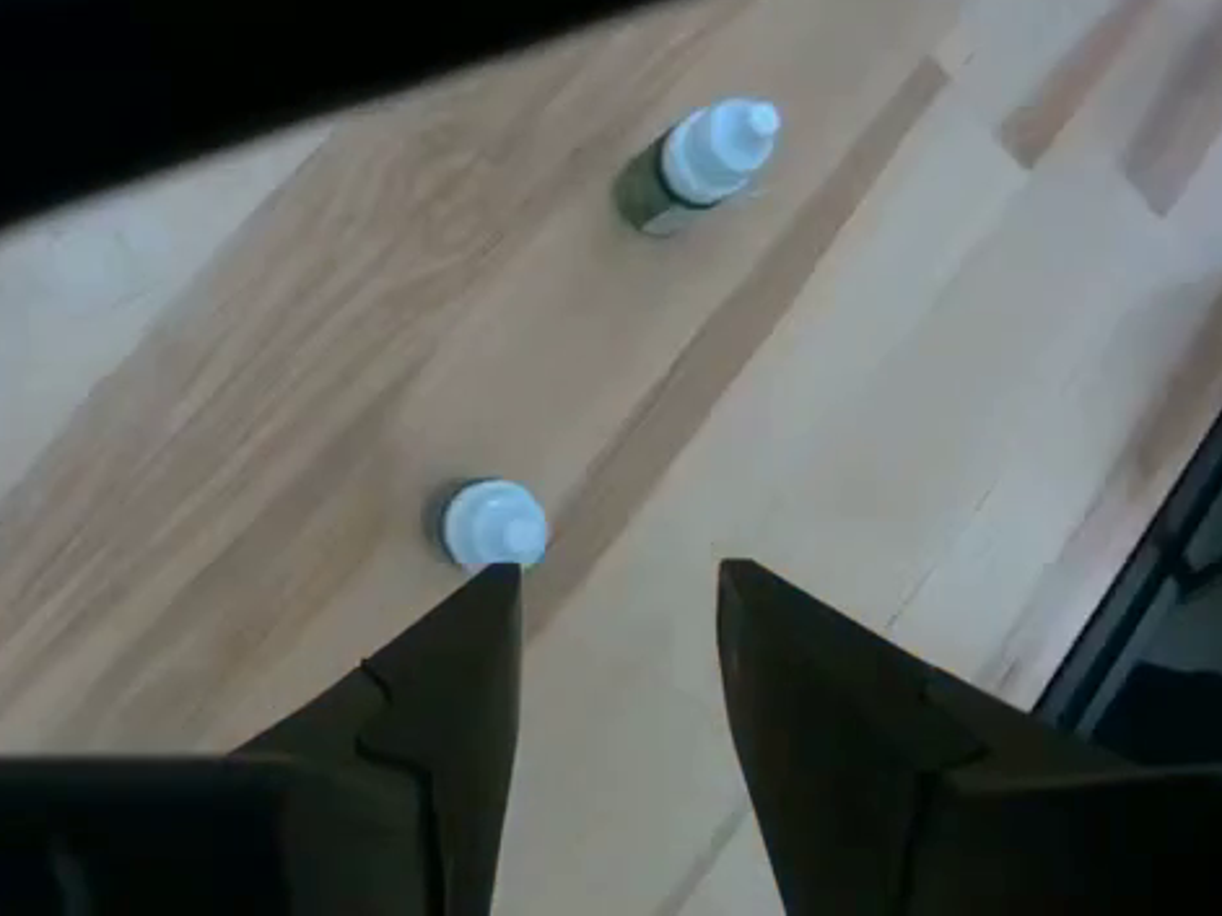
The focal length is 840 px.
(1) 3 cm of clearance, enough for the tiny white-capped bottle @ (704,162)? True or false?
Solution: True.
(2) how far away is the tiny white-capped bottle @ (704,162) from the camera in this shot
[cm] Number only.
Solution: 16.2
